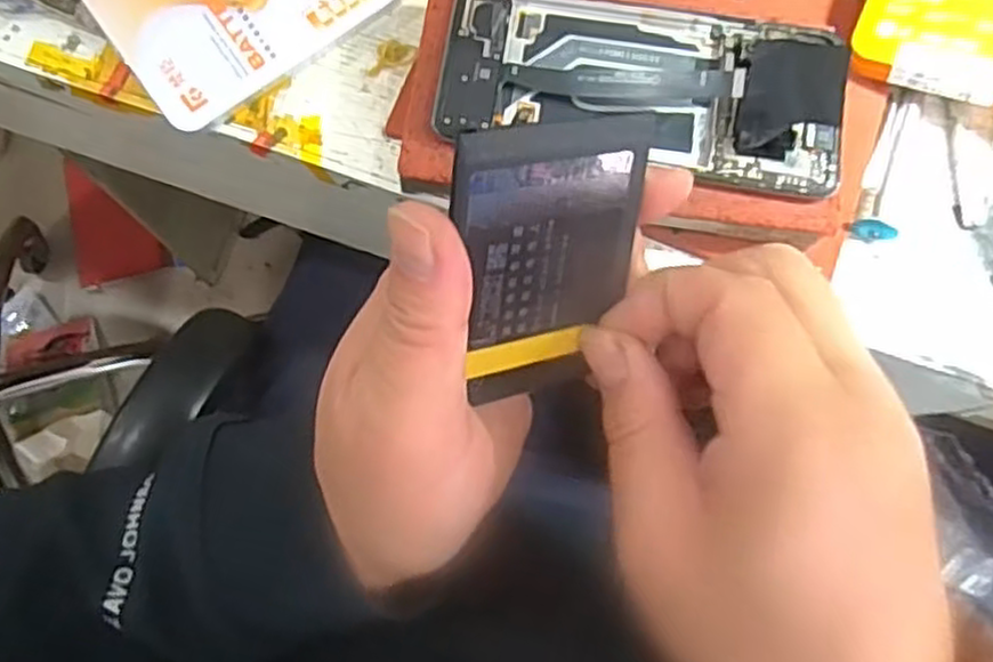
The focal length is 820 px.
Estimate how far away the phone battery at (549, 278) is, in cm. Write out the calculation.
Edge pixels: (533, 123), (533, 393)
Physical size ≈ 7.7 cm
Apparent size = 393 - 123 = 270 px
Depth = focal length × physical size / apparent size = 820 × 7.7 / 270 = 23.4 cm
